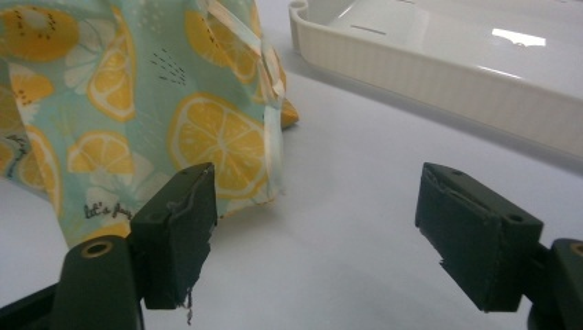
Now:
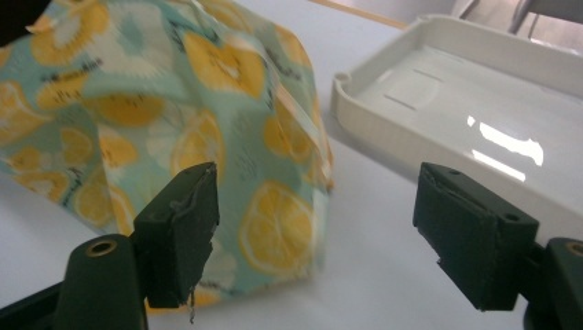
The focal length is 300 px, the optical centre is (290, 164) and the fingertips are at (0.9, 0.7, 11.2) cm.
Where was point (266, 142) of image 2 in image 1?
[191, 43]
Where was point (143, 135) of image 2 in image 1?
[60, 67]
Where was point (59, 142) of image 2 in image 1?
out of view
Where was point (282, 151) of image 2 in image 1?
[217, 59]
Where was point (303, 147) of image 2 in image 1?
[247, 66]
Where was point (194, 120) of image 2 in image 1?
[115, 39]
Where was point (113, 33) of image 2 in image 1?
out of view
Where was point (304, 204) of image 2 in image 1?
[254, 122]
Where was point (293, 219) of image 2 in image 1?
[241, 135]
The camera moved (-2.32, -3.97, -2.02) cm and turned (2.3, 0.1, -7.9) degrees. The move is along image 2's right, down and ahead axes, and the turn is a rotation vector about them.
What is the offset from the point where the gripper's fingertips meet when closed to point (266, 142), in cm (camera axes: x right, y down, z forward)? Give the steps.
Match in image 1: (191, 43)
Lens distortion: small
With the camera's turn undone = (191, 43) rotated by (-2.3, -0.1, 7.9) degrees = (208, 44)
Shift in y = 44 - 142 = -98 px
Pixels from centre = 44 - 164 = -120 px
Depth = (focal length * move down - pixels from centre * move ahead) / shift = (300 * (-3.97) - (-120) * (-2.02)) / (-98) = (-1191 - 242.4) / (-98) = -1433.4 / (-98) = 14.6 cm
Right of the camera = (x - centre x) * depth / focal length = (266 - 290) * 14.6 / 300 = -1.2 cm
Down from the camera = (y - centre y) * depth / focal length = (142 - 164) * 14.6 / 300 = -1.1 cm
Offset = (right, down, depth) - fingertips = (-1.2, -1.1, 14.6) - (0.9, 0.7, 11.2) = (-2.1, -1.8, 3.4) cm
Between the fingers? no
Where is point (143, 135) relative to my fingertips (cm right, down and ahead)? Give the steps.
Match in image 1: (60, 67)
Lens distortion: small
With the camera's turn undone = (60, 67) rotated by (-2.3, -0.1, 7.9) degrees = (77, 50)
Shift in y = 50 - 135 = -85 px
Pixels from centre = 50 - 164 = -114 px
Depth = (focal length * move down - pixels from centre * move ahead) / shift = (300 * (-3.97) - (-114) * (-2.02)) / (-85) = (-1191 - 230.28) / (-85) = -1421.28 / (-85) = 16.7 cm
Right of the camera = (x - centre x) * depth / focal length = (143 - 290) * 16.7 / 300 = -8.2 cm
Down from the camera = (y - centre y) * depth / focal length = (135 - 164) * 16.7 / 300 = -1.6 cm
Offset = (right, down, depth) - fingertips = (-8.2, -1.6, 16.7) - (0.9, 0.7, 11.2) = (-9.1, -2.3, 5.5) cm
Between the fingers? no
